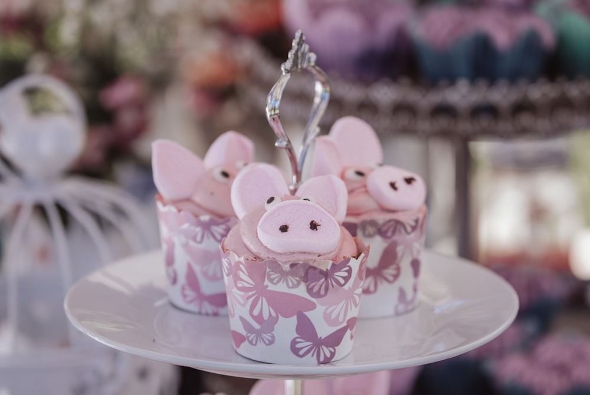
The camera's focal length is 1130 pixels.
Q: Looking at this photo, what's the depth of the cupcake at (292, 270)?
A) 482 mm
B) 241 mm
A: A
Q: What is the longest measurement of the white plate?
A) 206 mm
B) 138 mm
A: A
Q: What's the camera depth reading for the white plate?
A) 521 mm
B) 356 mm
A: A
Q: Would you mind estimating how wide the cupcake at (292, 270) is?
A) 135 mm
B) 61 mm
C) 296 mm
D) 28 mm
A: B
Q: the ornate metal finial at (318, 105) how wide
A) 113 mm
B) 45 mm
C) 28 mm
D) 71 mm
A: C
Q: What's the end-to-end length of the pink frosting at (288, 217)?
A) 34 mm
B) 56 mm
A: B
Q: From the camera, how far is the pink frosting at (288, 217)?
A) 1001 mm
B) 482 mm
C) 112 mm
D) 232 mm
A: B
